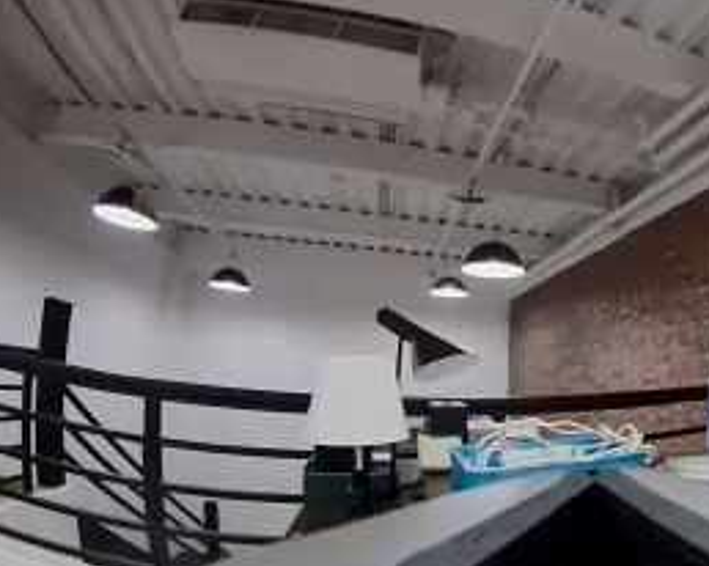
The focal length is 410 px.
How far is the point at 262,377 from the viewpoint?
538.8 centimetres

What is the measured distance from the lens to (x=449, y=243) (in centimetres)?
496.8

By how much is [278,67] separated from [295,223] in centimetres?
275.5

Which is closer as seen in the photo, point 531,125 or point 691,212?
point 691,212

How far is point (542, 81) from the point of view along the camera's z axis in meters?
2.298

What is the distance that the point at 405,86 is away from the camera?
89.64 inches

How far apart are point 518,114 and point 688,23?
1.187m

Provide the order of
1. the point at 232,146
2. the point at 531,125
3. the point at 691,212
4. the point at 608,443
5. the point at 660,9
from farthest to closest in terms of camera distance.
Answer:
the point at 232,146, the point at 531,125, the point at 691,212, the point at 660,9, the point at 608,443

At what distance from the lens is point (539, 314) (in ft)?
15.696

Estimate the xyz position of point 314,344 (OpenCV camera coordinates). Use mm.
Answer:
(-493, 738, 5377)

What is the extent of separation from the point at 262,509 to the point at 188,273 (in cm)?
285.9

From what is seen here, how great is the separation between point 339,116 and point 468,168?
112.5cm

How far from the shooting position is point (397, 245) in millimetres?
5255

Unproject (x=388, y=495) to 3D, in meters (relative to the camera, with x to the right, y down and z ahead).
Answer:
(0.049, 0.502, 0.970)

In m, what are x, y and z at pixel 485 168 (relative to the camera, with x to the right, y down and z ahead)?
(1.045, -0.984, 3.377)

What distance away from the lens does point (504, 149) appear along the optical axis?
318.3 centimetres

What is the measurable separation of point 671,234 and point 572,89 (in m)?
1.321

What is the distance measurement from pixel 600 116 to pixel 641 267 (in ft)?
4.257

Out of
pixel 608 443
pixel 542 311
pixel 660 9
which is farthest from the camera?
pixel 542 311

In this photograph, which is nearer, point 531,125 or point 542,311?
point 531,125

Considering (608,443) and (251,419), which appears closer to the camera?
(608,443)

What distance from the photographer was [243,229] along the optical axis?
17.116ft

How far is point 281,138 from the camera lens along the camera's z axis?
138.50 inches
